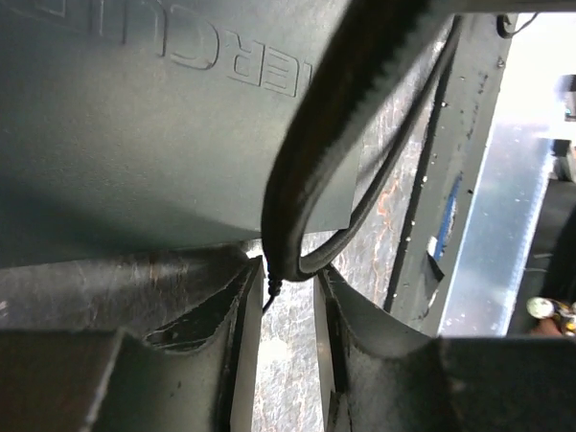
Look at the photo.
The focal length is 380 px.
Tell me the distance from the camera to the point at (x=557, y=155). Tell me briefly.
It's about 65.1 centimetres away.
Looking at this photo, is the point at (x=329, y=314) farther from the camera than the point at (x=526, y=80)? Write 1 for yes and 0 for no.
0
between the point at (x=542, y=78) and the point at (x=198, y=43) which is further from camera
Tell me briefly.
The point at (x=542, y=78) lies farther out.
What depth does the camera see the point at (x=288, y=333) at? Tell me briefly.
The point at (x=288, y=333) sits about 18.2 centimetres away.
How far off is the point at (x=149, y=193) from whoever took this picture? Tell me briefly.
About 8.6 centimetres from the camera.
